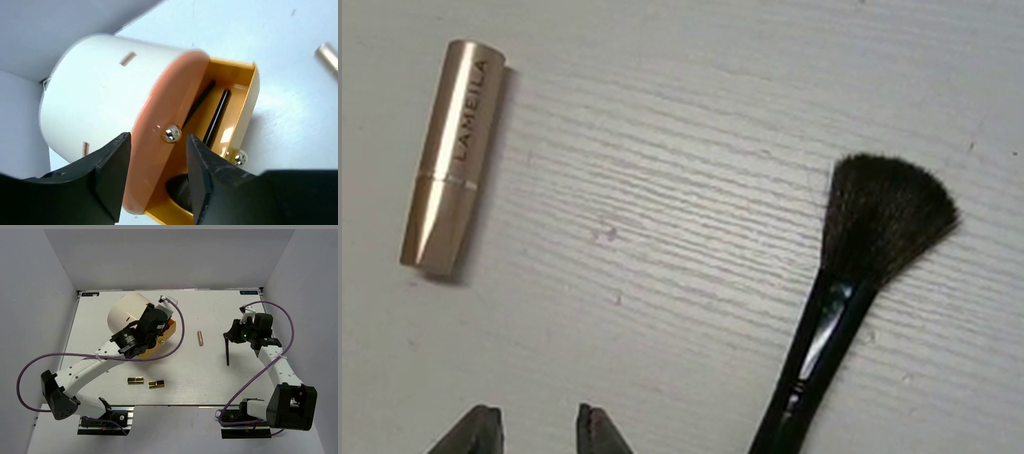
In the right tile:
Query: Tell me the width of the rose-gold metal lipstick @ [453, 158] in the real world. Use mm.
Result: Somewhere near 21 millimetres.
Query: How big is the rose-gold metal lipstick @ [453, 158] along its longest side (mm)?
Result: close to 81 millimetres
Query: Let me know the depth of the rose-gold metal lipstick @ [453, 158]. Use mm.
Result: Maybe 296 millimetres.
